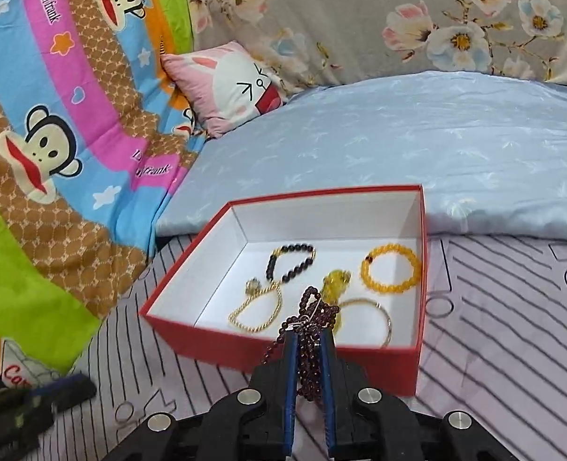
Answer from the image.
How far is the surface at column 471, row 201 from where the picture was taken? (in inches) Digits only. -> 10.3
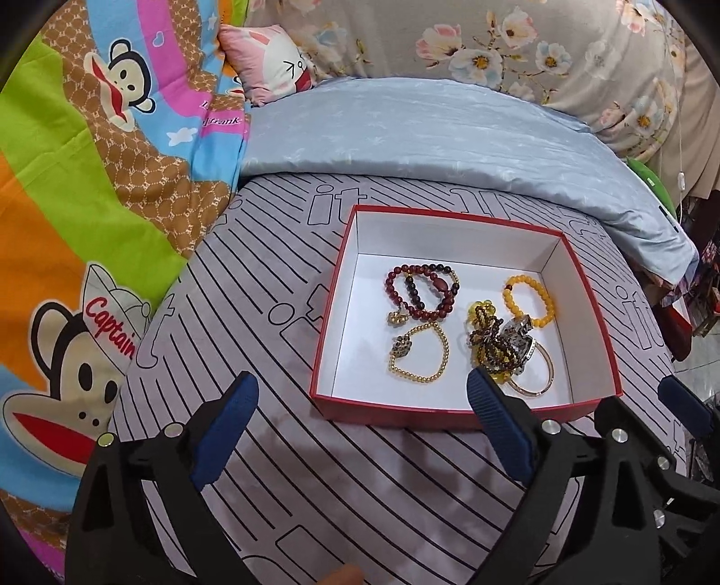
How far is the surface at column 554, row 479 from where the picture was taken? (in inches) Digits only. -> 1.7
